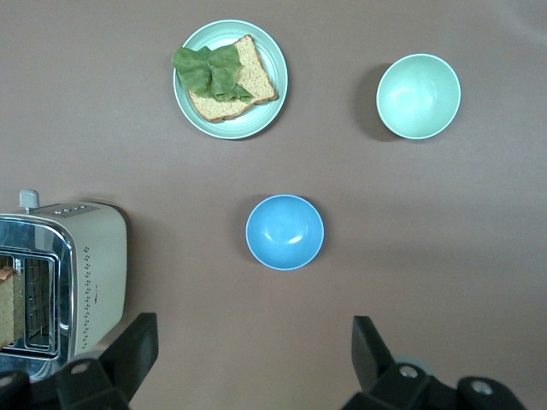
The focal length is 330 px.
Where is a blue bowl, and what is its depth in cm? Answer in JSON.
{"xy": [285, 231], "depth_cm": 62.1}
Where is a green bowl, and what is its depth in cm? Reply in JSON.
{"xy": [419, 94], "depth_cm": 57.6}
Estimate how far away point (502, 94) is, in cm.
58.1
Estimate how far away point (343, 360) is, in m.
0.658
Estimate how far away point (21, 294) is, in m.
0.492
